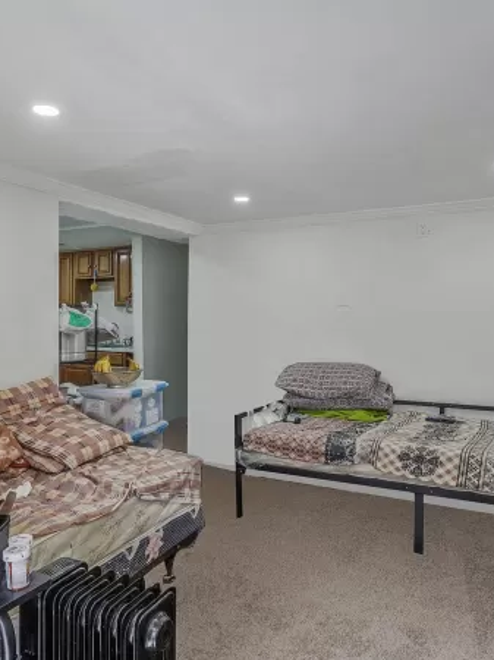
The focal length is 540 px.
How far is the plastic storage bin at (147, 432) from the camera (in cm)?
388.0
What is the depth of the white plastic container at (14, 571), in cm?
129.7
